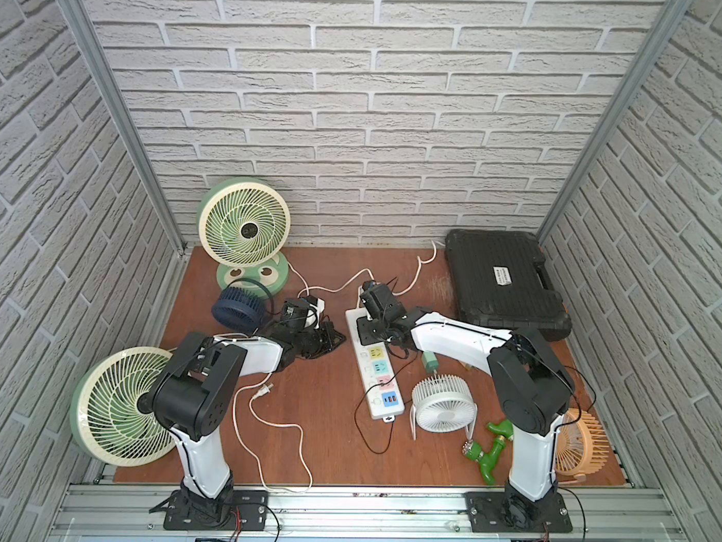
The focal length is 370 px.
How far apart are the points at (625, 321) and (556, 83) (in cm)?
58.0
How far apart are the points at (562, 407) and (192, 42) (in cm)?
97.9
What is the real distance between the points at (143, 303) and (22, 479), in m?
0.492
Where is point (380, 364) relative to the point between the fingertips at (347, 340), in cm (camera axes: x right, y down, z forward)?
8.2, 5.8, -1.5
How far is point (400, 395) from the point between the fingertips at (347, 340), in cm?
18.7
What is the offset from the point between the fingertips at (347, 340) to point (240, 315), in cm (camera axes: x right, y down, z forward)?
-26.8, -6.4, -1.4
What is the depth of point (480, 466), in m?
0.805
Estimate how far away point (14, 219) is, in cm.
62.8
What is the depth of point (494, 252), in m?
1.115
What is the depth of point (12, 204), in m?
0.623
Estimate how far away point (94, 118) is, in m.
0.838
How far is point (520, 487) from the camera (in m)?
0.646
